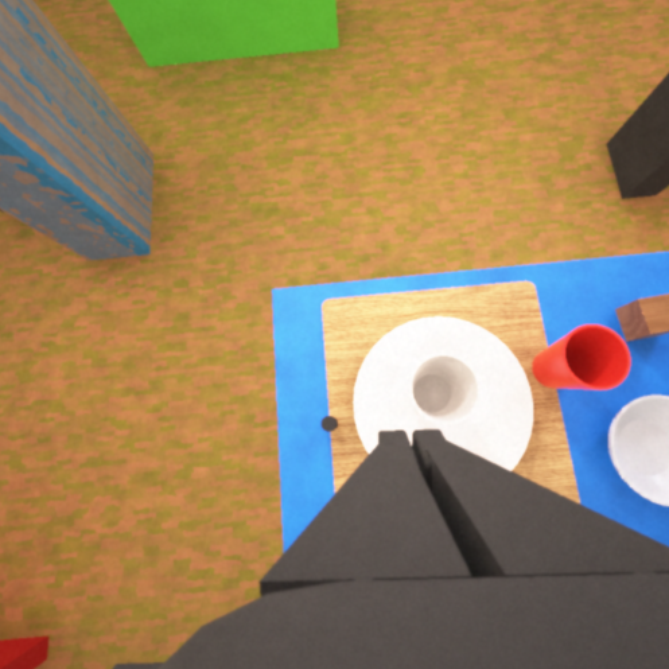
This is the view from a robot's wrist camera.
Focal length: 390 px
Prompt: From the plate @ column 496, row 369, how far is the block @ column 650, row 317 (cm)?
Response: Around 19.8 centimeters.

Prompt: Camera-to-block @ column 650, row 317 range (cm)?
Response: Around 46.3 centimeters.

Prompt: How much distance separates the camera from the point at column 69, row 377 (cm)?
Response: Around 143.8 centimeters.

